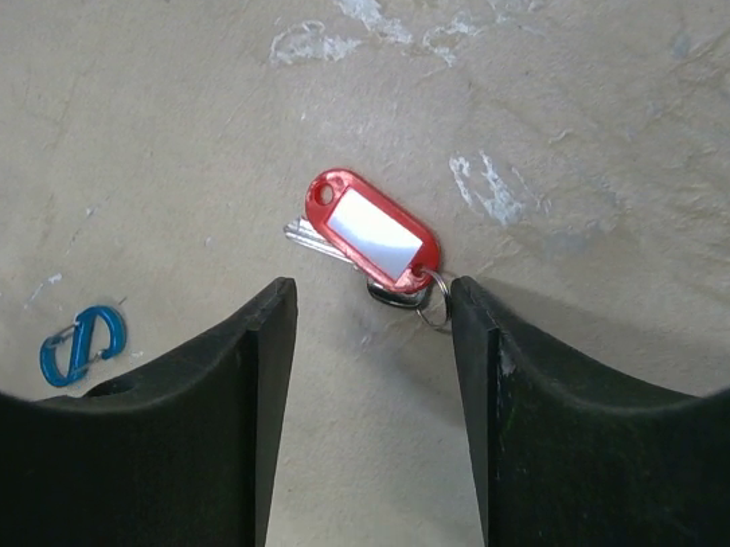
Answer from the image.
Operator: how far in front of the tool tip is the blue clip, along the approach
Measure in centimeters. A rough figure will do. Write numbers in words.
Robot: two centimetres
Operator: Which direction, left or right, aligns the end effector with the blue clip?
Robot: left
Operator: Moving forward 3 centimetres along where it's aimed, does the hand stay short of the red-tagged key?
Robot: no
